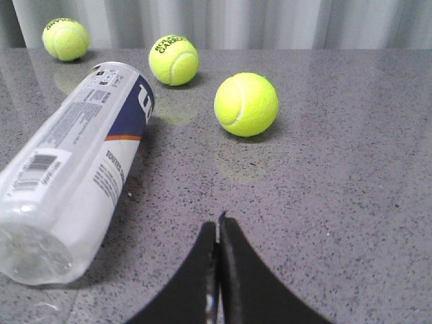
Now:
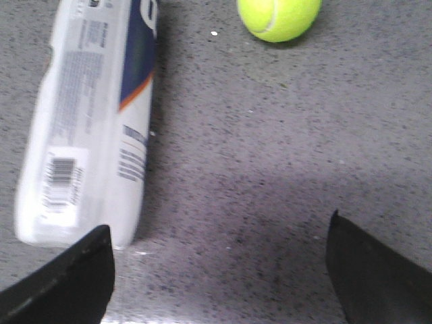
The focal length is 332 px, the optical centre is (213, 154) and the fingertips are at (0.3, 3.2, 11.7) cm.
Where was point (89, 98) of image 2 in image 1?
[83, 125]
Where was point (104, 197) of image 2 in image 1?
[75, 190]
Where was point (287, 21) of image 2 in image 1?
[253, 111]
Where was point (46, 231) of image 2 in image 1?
[5, 206]
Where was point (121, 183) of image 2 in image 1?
[94, 187]
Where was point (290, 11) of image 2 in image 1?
[254, 103]
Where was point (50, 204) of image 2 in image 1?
[19, 184]
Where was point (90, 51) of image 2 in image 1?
[92, 103]
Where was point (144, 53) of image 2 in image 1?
[135, 119]
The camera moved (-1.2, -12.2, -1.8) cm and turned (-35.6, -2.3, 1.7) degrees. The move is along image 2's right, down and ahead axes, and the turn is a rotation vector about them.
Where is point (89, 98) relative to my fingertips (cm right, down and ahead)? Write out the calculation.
Match in image 1: (83, 125)
Lens distortion: small
Without the rotation = (83, 125) rotated by (35.6, 2.3, -1.7) degrees = (57, -122)
Parallax in y = -122 − 98 = -220 px
Pixels from centre = -122 − 154 = -276 px
Depth = (focal length × move down − pixels from centre × move ahead) / parallax = (332 × (-12.2) − (-276) × (-1.8)) / (-220) = (-4050.4 − 496.8) / (-220) = -4547.2 / (-220) = 20.7 cm
Right of the camera = (x − centre x) × depth / focal length = (89 − 213) × 20.7 / 332 = -7.7 cm
Down from the camera = (y − centre y) × depth / focal length = (98 − 154) × 20.7 / 332 = -3.5 cm
From the fingertips = (right, down, depth) − fingertips = (-7.7, -3.5, 20.7) − (0.3, 3.2, 11.7) = (-8.0, -6.7, 9.0) cm
Would closing now pinch that exact spot? no
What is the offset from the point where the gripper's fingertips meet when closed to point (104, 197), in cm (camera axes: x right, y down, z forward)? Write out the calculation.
Match in image 1: (75, 190)
Lens distortion: small
Without the rotation = (75, 190) rotated by (35.6, 2.3, -1.7) degrees = (71, -27)
Parallax in y = -27 − 197 = -224 px
Pixels from centre = -27 − 154 = -181 px
Depth = (focal length × move down − pixels from centre × move ahead) / parallax = (332 × (-12.2) − (-181) × (-1.8)) / (-224) = (-4050.4 − 325.8) / (-224) = -4376.2 / (-224) = 19.5 cm
Right of the camera = (x − centre x) × depth / focal length = (104 − 213) × 19.5 / 332 = -6.4 cm
Down from the camera = (y − centre y) × depth / focal length = (197 − 154) × 19.5 / 332 = 2.5 cm
From the fingertips = (right, down, depth) − fingertips = (-6.4, 2.5, 19.5) − (0.3, 3.2, 11.7) = (-6.7, -0.7, 7.8) cm
Would closing now pinch that exact spot? no
